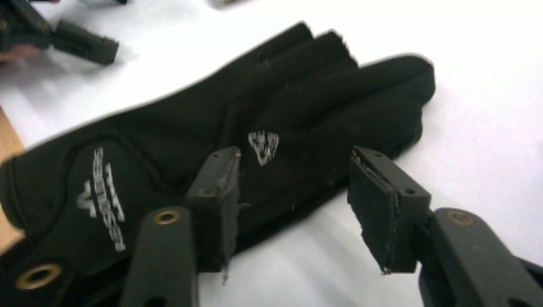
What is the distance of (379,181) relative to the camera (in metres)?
0.079

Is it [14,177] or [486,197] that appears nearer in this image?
[486,197]

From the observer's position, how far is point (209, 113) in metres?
0.172

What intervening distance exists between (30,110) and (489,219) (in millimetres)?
309

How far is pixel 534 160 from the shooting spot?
0.139 metres

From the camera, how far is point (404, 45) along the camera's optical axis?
195mm

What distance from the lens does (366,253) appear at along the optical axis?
0.424 ft

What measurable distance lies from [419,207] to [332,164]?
6.9cm

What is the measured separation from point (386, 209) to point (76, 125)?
0.217m

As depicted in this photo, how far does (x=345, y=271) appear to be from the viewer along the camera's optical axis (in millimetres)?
127

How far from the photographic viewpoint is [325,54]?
0.171m

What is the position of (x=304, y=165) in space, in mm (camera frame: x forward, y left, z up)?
(138, -16, -6)

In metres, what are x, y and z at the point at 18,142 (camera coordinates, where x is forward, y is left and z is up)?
(0.199, 0.182, 0.008)

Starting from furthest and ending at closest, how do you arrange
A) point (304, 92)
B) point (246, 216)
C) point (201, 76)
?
1. point (201, 76)
2. point (304, 92)
3. point (246, 216)

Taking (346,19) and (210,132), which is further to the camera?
(346,19)

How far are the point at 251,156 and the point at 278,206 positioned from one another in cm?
3.0

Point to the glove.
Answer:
(211, 146)

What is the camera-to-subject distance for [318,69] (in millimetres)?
168
